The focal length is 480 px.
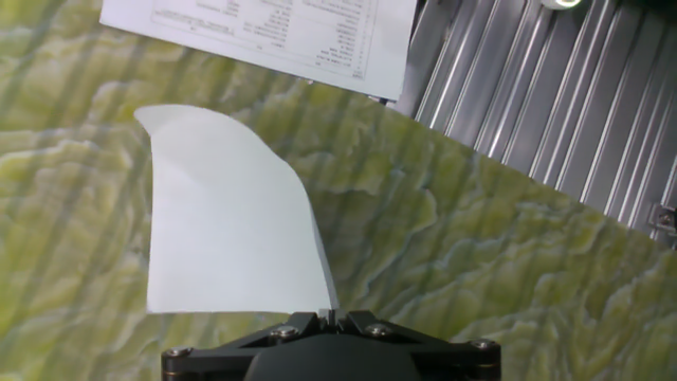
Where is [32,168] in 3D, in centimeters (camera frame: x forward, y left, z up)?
(42.4, 27.3, 1.5)

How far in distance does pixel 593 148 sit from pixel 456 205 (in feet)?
0.660

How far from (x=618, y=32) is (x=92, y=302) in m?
0.666

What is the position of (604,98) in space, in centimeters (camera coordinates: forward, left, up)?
(59.6, -32.6, 10.8)

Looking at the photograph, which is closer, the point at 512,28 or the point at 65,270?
the point at 65,270

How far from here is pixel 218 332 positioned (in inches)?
18.39

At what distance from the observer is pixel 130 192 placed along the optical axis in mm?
446

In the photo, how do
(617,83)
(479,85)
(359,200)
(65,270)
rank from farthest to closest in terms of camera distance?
(617,83) > (479,85) > (359,200) > (65,270)

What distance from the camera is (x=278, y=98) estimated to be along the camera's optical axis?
48.3cm

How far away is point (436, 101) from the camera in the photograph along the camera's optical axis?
0.533 m

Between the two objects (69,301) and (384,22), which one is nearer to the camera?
(69,301)

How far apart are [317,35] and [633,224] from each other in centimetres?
45.6

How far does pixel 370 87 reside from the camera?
1.670 ft

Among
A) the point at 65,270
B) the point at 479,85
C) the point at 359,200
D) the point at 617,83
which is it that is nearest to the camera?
the point at 65,270

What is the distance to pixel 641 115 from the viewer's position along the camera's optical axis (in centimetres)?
61.1

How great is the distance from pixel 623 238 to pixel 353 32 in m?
0.419

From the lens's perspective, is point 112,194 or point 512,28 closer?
point 112,194

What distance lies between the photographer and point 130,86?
1.463 feet

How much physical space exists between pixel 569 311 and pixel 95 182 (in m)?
0.540

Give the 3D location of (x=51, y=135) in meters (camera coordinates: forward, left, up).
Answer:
(0.428, 0.259, 0.045)

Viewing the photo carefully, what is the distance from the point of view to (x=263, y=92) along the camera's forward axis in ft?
1.572

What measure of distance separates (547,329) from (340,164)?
0.320 m

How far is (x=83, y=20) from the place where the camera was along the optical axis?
435mm
